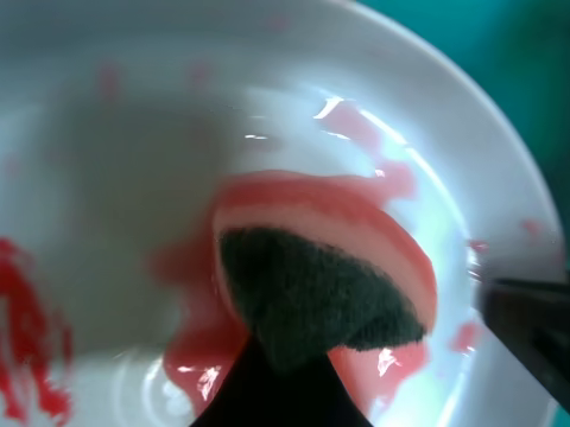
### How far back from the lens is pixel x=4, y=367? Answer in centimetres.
8.2

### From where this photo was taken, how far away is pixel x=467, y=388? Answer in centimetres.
11.4

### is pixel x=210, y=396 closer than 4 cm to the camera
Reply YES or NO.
NO

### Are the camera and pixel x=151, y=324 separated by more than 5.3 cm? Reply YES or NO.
YES

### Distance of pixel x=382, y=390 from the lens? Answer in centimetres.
10.9

